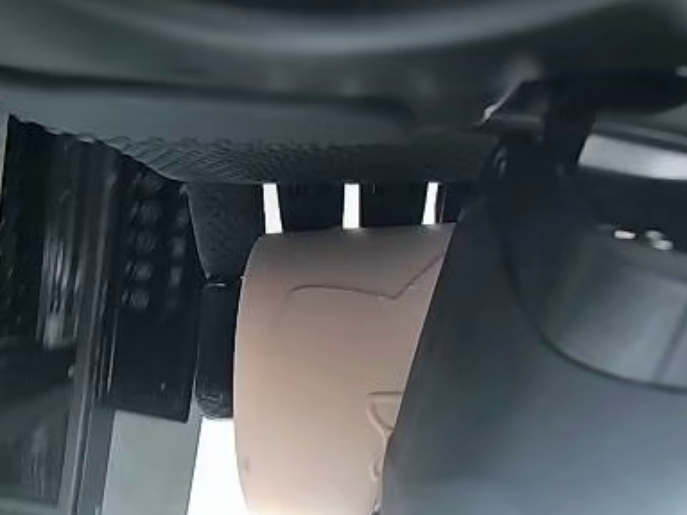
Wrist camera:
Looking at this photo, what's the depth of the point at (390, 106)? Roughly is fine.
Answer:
62mm.
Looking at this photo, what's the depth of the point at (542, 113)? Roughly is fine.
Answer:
64mm.
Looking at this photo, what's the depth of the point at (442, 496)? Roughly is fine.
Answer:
76mm.
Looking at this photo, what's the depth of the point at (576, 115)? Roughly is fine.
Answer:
62mm.
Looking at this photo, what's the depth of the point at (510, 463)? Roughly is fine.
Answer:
70mm.
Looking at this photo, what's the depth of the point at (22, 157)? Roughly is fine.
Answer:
480mm.
